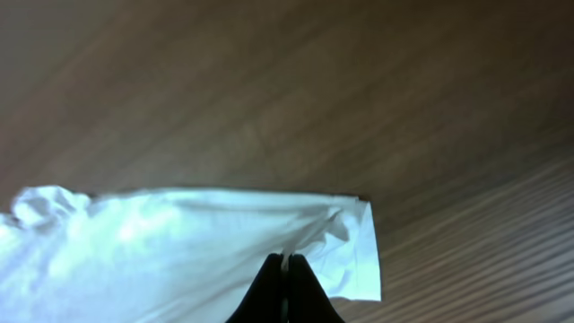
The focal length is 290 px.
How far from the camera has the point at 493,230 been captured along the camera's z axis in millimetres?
294

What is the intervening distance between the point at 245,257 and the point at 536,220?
1.042 ft

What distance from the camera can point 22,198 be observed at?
19.56 inches

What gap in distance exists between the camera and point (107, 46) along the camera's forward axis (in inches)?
18.44

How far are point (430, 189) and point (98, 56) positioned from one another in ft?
1.741

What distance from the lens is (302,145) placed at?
1.183ft

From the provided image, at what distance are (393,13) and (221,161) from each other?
11.03 inches

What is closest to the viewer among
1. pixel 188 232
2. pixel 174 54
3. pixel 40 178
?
pixel 188 232

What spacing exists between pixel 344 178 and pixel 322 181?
0.088ft

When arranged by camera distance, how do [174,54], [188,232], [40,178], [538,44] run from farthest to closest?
[40,178] > [174,54] > [188,232] > [538,44]

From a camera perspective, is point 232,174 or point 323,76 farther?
point 232,174

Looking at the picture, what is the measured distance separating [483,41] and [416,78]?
0.077m

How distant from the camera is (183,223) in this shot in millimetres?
400

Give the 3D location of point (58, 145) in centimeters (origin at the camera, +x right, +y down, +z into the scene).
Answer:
(-37.8, -2.5, 48.3)

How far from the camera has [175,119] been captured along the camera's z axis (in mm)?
418

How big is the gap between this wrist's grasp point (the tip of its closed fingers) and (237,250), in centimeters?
29.7

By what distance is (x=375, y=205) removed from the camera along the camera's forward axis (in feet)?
1.082

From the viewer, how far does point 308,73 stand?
1.202ft

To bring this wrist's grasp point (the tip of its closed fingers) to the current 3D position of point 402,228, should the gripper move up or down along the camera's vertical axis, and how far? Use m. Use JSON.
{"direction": "down", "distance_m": 0.040}

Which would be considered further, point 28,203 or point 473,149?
point 28,203

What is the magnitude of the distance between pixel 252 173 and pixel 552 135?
0.323 m

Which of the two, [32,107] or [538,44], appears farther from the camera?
[32,107]

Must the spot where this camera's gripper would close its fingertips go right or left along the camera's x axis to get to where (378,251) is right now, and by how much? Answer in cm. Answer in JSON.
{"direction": "right", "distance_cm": 10.6}

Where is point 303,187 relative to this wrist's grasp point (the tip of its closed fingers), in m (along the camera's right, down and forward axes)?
(0.024, -0.002, 0.261)

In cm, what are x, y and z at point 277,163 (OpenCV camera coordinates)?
(-0.9, 0.4, 36.8)

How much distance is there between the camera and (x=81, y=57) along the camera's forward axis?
48.3 centimetres

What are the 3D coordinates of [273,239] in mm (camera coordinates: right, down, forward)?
(-13, 97, 361)
